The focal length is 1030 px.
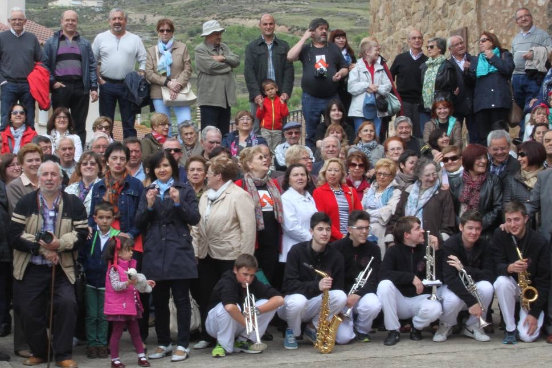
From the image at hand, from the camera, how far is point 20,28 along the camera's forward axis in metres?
13.0

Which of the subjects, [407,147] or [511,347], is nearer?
[511,347]

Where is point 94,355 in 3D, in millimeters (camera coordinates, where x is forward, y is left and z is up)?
(9141, 1610, -1527)

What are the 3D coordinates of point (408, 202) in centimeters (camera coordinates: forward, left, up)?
(1027, -131, -18)

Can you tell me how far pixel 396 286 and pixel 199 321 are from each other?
1.89 metres

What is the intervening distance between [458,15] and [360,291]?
843 cm

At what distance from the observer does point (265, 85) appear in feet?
43.4

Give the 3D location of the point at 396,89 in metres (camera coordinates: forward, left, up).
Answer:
(13.88, -1.62, 1.27)

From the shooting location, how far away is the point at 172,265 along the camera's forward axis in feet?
29.8

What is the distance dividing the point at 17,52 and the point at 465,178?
601 cm

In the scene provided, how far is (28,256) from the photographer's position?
8.79 m

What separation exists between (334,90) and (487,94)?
6.42ft

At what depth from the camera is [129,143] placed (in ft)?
33.9

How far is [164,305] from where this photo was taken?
9.26 metres

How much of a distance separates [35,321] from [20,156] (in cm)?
164

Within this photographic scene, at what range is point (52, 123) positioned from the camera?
1213 centimetres

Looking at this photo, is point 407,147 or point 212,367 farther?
point 407,147

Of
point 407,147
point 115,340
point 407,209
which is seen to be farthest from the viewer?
point 407,147

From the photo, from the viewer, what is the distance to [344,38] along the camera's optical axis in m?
13.7

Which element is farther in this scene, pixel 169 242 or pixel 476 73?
pixel 476 73

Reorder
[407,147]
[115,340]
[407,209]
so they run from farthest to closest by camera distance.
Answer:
1. [407,147]
2. [407,209]
3. [115,340]

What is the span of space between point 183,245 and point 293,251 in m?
1.08

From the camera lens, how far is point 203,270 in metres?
9.68
